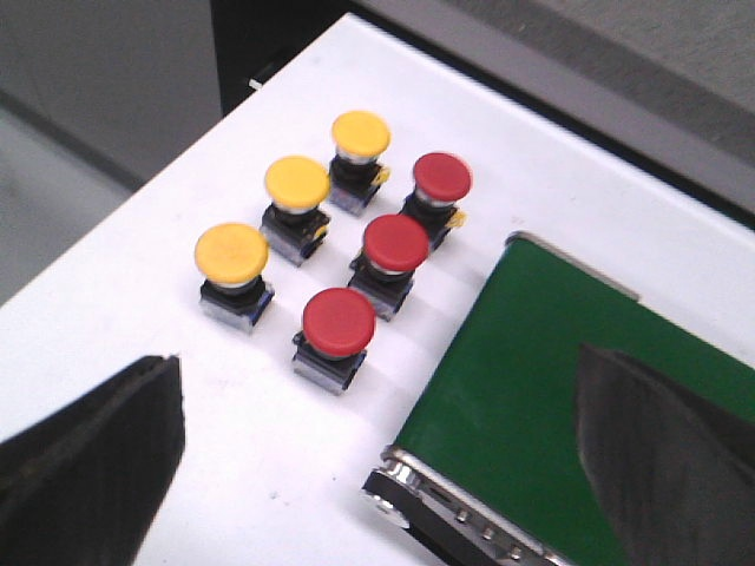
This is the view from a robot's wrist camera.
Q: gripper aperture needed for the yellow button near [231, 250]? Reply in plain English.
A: About 1.5 inches.
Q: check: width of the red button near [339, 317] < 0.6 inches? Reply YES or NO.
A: NO
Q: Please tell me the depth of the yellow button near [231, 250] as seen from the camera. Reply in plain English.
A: Approximately 12.1 inches.
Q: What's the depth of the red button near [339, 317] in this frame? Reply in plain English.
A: Maybe 11.7 inches.
